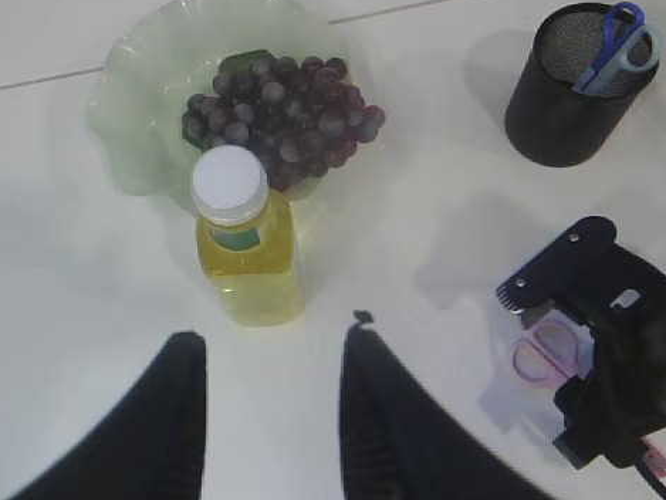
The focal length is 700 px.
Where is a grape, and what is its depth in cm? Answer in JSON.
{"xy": [337, 63], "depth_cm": 54.3}
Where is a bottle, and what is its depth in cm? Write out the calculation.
Position in the image: (246, 229)
Edges: (198, 241), (292, 230)
Size in pixels = √((292 − 198)² + (241 − 230)²) = 95 px
True size ≈ 5.8 cm
Distance = focal length × true size ÷ size in pixels = 700 × 5.8 ÷ 95 = 42.7 cm
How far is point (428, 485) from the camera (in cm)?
7.4
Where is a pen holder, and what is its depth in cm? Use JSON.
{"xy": [558, 127], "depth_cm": 51.9}
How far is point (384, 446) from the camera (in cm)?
8.8
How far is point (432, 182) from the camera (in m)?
0.574
